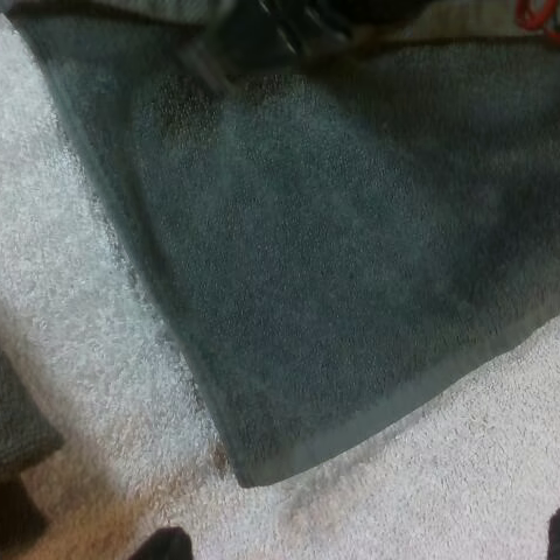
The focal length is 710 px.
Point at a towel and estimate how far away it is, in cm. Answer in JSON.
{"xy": [378, 233], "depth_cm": 33.2}
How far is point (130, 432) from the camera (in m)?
0.298
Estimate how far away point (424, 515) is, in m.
0.319
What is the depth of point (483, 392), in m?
0.333
